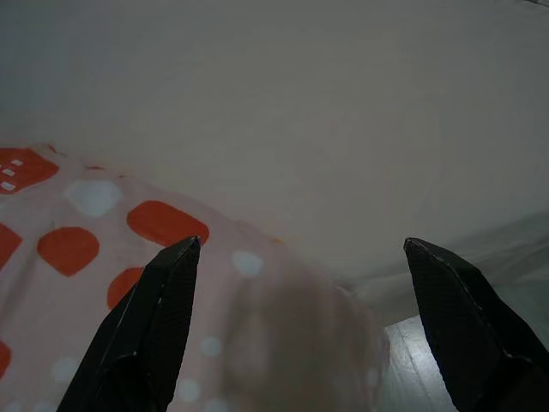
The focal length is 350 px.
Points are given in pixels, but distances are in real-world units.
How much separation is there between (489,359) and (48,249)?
278 millimetres

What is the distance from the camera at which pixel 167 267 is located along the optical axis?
0.286ft

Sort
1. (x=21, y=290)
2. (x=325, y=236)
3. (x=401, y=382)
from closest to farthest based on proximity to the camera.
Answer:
(x=21, y=290) < (x=325, y=236) < (x=401, y=382)

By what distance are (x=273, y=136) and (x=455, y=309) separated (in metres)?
0.374

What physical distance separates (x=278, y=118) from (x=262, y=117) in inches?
0.80

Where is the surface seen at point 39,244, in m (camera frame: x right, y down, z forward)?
(-0.172, 0.032, 0.256)

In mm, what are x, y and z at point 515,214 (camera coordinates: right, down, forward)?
(259, 14, 370)

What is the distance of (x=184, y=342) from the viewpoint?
9.4cm

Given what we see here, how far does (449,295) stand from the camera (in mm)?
85

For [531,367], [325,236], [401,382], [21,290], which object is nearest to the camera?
[531,367]

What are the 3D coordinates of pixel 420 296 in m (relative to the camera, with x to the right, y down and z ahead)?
(0.043, 0.028, 0.101)

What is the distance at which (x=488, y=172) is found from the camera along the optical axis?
37.8 centimetres

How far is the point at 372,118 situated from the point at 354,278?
19.6cm

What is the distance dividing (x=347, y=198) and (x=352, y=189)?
0.52 inches

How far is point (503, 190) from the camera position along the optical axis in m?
0.370

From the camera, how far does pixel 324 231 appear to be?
37.9cm

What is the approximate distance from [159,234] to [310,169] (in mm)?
203

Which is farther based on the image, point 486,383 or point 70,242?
point 70,242

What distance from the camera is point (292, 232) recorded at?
383 millimetres

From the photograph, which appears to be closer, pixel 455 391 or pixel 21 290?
pixel 455 391

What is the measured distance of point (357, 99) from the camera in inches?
17.31

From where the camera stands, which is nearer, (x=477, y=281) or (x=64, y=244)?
(x=477, y=281)

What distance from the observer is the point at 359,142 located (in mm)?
415
